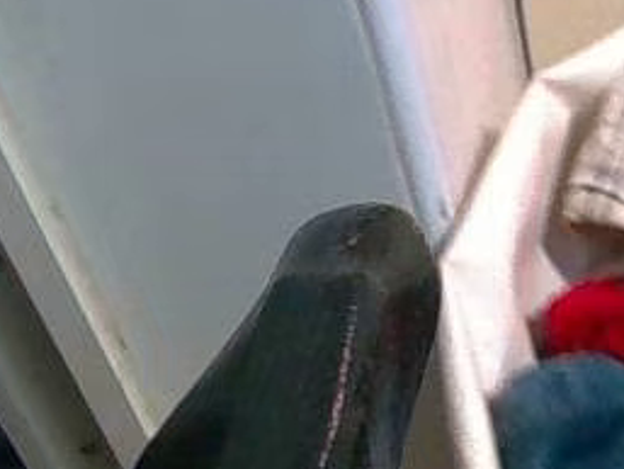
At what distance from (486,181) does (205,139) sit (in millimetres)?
93

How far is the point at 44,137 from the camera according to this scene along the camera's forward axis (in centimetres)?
32.6

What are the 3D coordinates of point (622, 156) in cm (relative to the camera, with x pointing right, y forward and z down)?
(11.5, 35.0, -2.8)

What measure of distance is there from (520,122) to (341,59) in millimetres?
95

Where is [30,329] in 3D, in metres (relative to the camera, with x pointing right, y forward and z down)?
(-0.097, 0.367, 0.033)

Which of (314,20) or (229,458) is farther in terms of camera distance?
(314,20)

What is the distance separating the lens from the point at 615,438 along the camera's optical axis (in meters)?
0.225

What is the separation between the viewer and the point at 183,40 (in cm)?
29.4

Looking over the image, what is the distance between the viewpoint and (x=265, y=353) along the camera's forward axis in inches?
2.87

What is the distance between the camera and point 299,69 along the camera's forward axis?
0.292 meters

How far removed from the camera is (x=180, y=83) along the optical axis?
0.304 m

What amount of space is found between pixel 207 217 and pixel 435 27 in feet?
0.325

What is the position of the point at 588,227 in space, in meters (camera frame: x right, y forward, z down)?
(0.102, 0.353, -0.002)

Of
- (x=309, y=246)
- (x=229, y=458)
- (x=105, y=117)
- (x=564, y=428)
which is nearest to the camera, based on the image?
(x=229, y=458)

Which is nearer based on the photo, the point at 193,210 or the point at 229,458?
the point at 229,458

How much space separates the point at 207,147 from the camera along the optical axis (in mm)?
316

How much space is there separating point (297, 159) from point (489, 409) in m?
0.102

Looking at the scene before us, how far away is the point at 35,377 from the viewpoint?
381mm

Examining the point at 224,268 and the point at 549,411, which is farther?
the point at 224,268

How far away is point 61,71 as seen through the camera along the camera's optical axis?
1.017ft

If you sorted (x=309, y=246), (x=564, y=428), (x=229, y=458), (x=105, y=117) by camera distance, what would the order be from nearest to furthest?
(x=229, y=458) → (x=309, y=246) → (x=564, y=428) → (x=105, y=117)

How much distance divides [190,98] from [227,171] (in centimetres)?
2.7

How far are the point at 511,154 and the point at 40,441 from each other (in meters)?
0.210
